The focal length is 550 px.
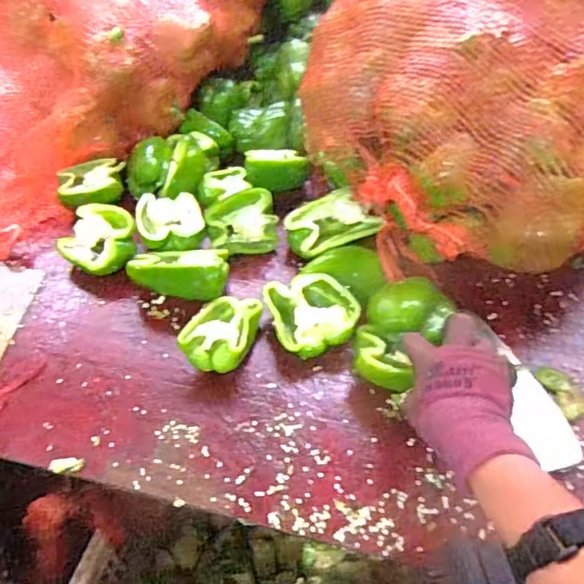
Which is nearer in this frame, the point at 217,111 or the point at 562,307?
the point at 562,307

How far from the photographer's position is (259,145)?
2.801ft

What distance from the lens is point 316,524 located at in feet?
1.620

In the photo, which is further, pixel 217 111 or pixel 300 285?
pixel 217 111

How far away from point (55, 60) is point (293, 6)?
0.408m

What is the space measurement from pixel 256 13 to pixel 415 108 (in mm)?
418

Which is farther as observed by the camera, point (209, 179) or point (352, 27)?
point (209, 179)

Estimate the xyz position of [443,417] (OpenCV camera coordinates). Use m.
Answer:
(0.118, 0.102, 0.449)

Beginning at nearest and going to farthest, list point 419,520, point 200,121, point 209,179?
point 419,520
point 209,179
point 200,121

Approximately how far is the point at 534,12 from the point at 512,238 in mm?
219

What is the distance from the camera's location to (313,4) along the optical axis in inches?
37.33

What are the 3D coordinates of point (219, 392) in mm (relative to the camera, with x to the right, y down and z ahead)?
(-79, 109, 578)

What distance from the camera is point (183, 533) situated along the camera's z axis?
733mm

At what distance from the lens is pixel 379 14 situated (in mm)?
633

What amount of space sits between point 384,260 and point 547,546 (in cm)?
39.1

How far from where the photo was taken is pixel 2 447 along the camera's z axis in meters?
0.520

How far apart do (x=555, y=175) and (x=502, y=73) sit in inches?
4.42

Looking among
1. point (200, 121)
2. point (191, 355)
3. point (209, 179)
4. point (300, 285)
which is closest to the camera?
point (191, 355)

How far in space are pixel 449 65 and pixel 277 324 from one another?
0.307 m

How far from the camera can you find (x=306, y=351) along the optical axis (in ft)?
1.951

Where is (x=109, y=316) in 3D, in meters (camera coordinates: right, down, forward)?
(-0.224, 0.030, 0.646)

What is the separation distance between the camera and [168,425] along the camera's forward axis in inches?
21.58

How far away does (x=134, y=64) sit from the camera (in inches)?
28.50
